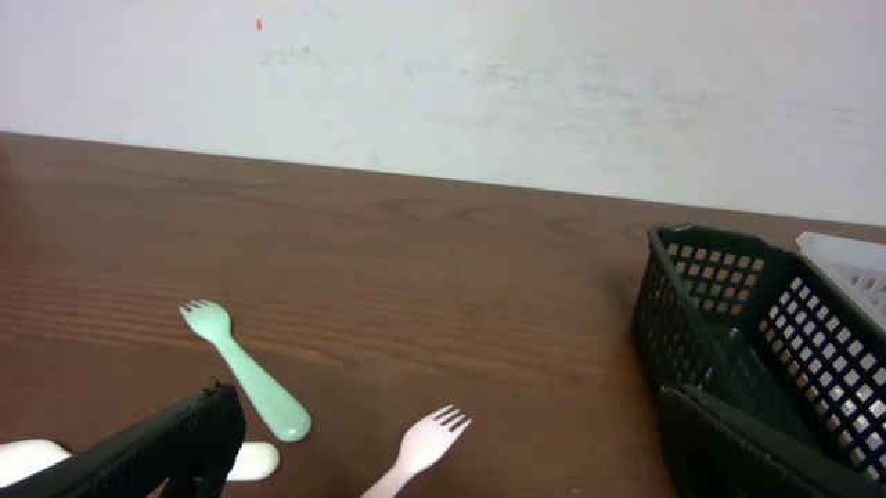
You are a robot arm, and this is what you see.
Lining up the fingers on the fork at (429, 437) means moving them 0.01 m left and 0.15 m down.
The side of the gripper that the black basket at (752, 332) is on is the right.
Counting only the direction the gripper points, the black basket at (752, 332) is ahead of the jaw tips by 0.25 m.
The side of the gripper that the white basket at (850, 260) is on is the right.
